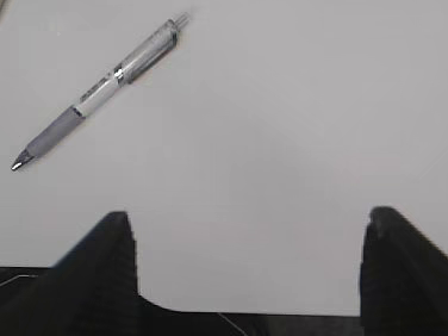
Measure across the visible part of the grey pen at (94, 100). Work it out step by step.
Actual size ≈ 14.9 cm
Endpoints: (17, 169), (189, 17)
Apparent size = √((189 - 17)² + (169 - 17)²) = 230 px
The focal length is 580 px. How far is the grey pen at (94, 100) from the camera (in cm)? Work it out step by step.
Depth = focal length · actual size / apparent size = 580 · 14.9 / 230 = 37.6 cm
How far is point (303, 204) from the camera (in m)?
0.370
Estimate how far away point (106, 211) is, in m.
0.375
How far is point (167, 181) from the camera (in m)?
0.376
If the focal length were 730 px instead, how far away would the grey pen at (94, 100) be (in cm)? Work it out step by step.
Depth = focal length · actual size / apparent size = 730 · 14.9 / 230 = 47.3 cm
